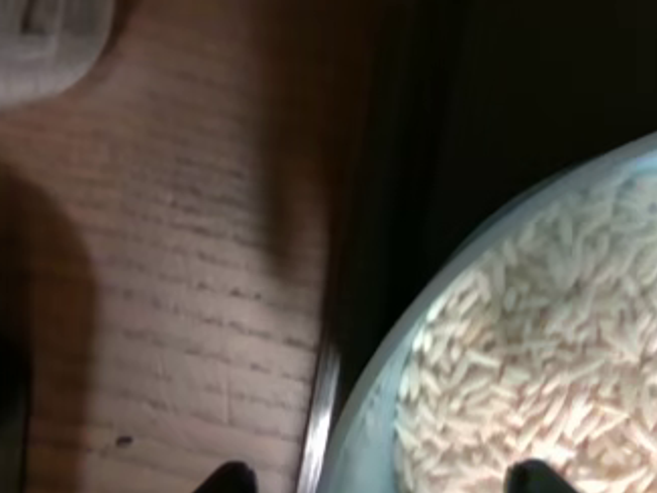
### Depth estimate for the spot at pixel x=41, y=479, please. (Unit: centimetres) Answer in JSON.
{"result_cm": 14.1}

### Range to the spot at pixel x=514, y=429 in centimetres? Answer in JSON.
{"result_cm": 11.1}

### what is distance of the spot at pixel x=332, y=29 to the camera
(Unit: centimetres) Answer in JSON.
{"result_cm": 11.1}

